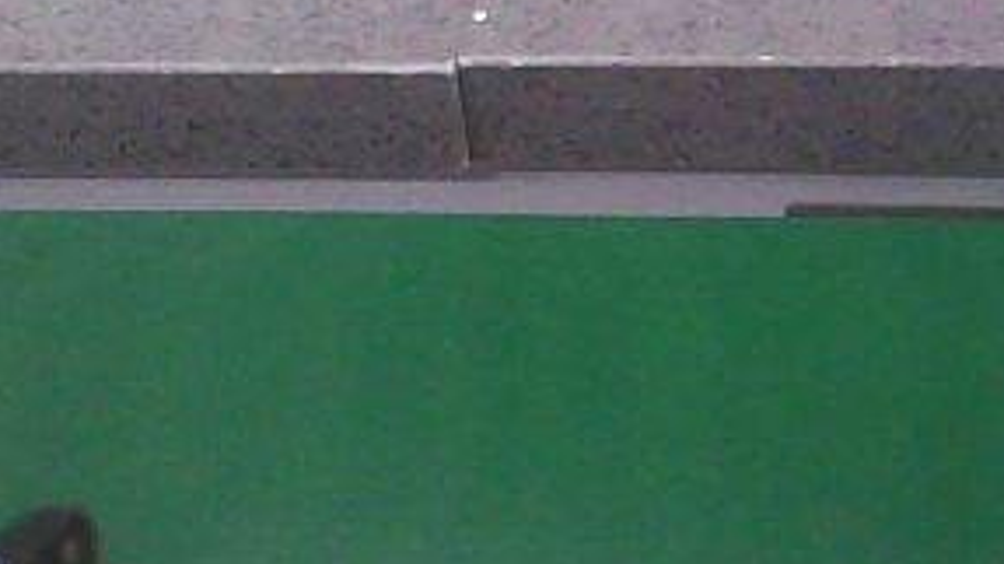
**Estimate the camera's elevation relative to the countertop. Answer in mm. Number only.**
268

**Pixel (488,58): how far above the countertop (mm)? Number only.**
0

